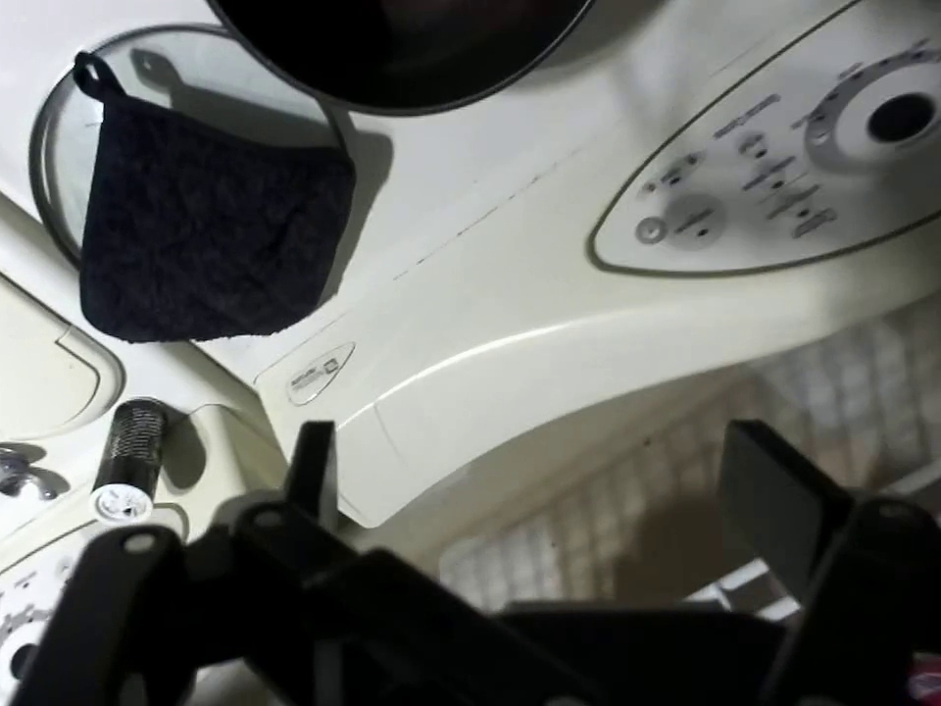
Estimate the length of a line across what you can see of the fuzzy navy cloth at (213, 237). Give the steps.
Physical size ≈ 15.8 cm
Opposite edges: (90, 191), (326, 279)
Apparent size = sqrt((326 - 90)^2 + (279 - 191)^2) = 252 px
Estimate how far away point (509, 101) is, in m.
0.457
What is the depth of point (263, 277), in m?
0.447
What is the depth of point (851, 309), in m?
0.414
